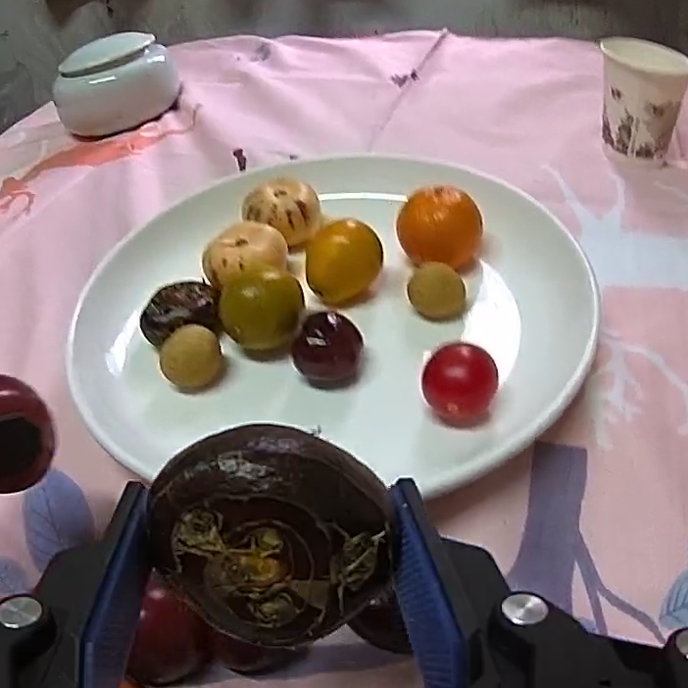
farther target (the white plate, the dark fruit) = The white plate.
width of the dark fruit = 44 mm.
